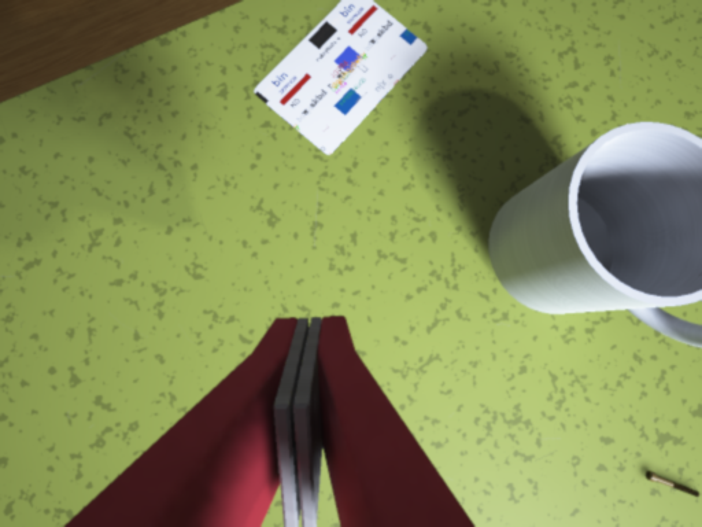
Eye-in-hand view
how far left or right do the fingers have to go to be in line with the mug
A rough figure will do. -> Probably 6 inches right.
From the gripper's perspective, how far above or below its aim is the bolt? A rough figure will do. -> Shift 4 inches down to line up.
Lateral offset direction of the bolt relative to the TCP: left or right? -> Right, that's it.
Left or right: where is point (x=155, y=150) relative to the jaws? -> From what I can see, left.
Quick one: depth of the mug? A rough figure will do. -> Close to 9 inches.
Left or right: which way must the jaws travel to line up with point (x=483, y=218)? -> Should be right.
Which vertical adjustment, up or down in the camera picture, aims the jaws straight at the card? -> Head up to aim at the card.
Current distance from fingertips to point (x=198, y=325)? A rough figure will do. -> Roughly 5 inches.
